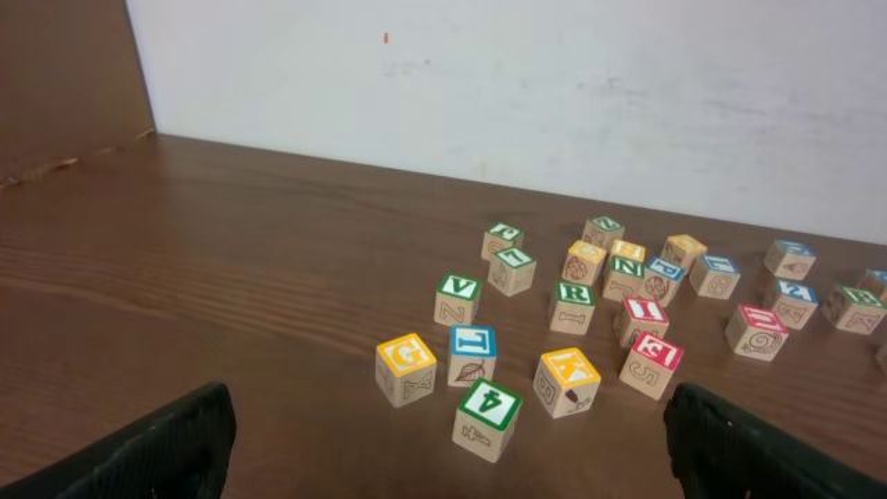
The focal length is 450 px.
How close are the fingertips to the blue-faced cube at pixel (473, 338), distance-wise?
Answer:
approximately 21.5 cm
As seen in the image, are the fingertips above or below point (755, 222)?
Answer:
below
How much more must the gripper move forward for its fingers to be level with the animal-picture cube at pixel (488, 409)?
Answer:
approximately 12.2 cm
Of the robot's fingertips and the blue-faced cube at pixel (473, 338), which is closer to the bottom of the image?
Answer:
the robot's fingertips
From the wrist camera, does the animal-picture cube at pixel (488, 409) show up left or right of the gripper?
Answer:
right
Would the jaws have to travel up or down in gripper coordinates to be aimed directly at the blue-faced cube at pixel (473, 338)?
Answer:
down
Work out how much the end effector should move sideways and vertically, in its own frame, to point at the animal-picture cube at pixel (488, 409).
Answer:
right by 2.5 cm; down by 12.5 cm
